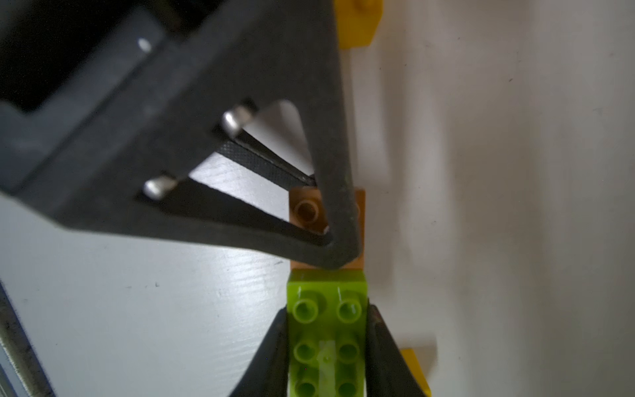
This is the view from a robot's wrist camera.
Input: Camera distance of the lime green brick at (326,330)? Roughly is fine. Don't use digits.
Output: three inches
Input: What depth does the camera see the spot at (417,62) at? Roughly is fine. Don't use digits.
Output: five inches
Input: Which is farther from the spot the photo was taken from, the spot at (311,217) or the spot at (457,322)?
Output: the spot at (457,322)
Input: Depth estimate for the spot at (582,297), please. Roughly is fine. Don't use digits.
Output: six inches
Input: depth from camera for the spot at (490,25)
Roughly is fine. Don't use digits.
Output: five inches
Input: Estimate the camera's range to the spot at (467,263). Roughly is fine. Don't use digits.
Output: six inches
